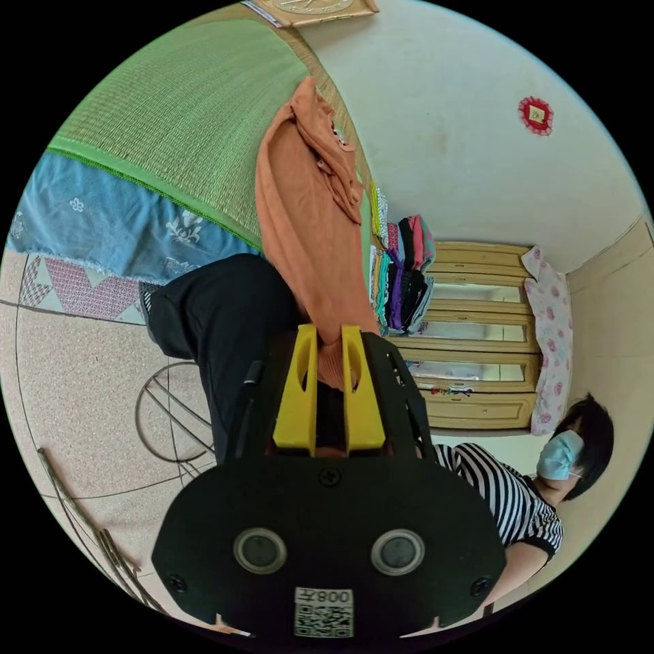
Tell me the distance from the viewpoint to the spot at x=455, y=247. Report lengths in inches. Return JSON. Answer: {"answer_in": 65.3}
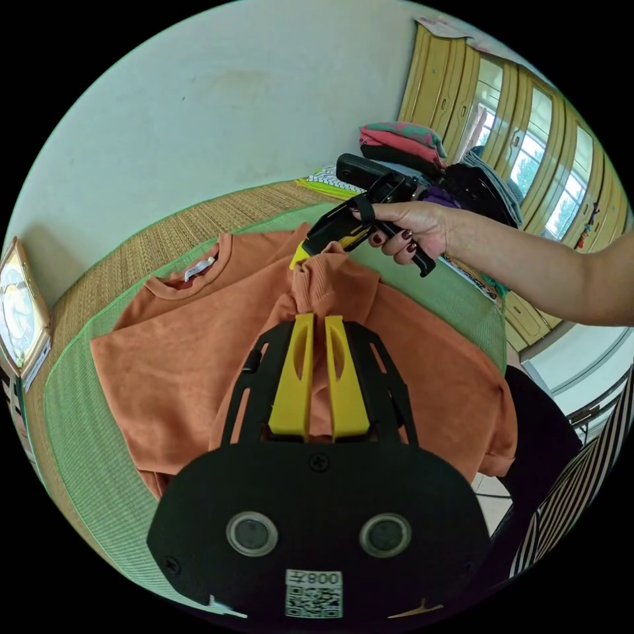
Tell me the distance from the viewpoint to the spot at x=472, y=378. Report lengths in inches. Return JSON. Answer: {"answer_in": 10.9}
